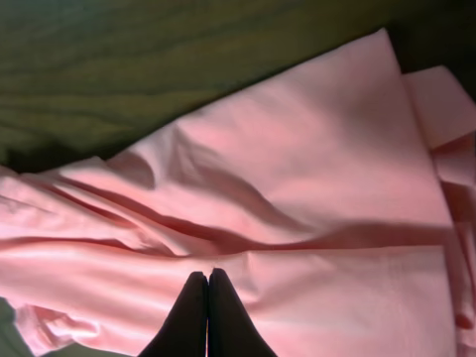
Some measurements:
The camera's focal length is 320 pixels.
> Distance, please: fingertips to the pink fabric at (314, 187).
0.092m, roughly.
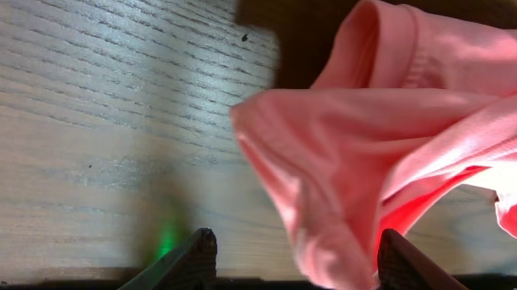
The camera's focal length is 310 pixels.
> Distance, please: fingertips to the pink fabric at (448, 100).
0.081m, roughly.
